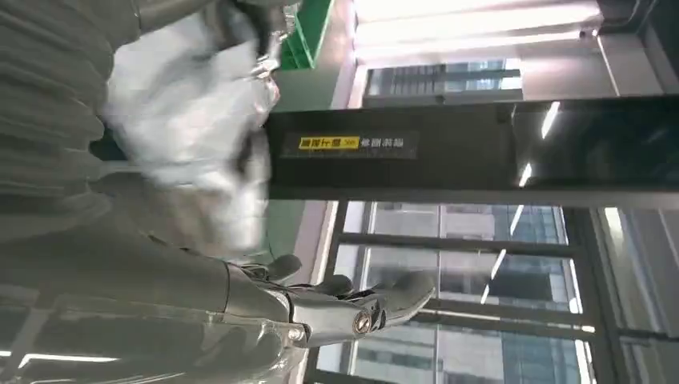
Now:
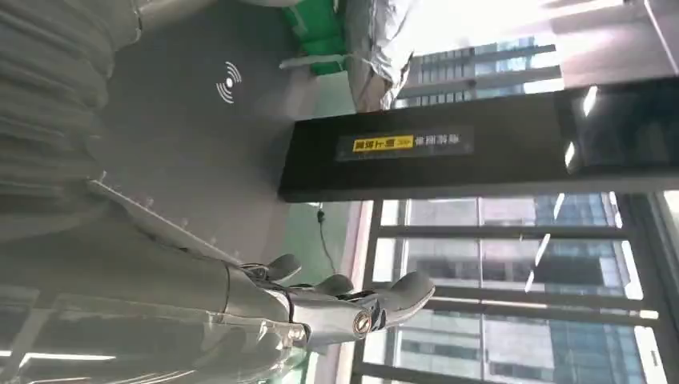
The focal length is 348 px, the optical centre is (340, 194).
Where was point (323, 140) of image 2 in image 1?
[272, 136]
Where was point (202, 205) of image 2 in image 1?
[124, 192]
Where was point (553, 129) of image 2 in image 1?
[495, 138]
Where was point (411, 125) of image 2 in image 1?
[358, 126]
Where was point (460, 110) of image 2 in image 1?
[409, 115]
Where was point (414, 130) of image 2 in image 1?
[361, 131]
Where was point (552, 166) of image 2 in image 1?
[491, 175]
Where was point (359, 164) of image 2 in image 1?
[302, 161]
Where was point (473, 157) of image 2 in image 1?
[417, 161]
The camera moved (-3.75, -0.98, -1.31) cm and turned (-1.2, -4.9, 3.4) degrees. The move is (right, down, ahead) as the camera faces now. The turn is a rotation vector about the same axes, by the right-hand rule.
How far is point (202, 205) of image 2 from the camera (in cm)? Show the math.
Same point in image 1: (124, 192)
Lens distortion: small
Without the rotation = (124, 192) rotated by (1.2, 4.9, -3.4) degrees = (163, 196)
Shift in x = 163 - 202 = -39 px
Pixels from centre = 163 - 340 = -177 px
Depth = (focal length * move right - pixels from centre * move ahead) / shift = (348 * (-3.75) - (-177) * (-1.31)) / (-39) = (-1305 - 231.87) / (-39) = -1536.87 / (-39) = 39.4 cm
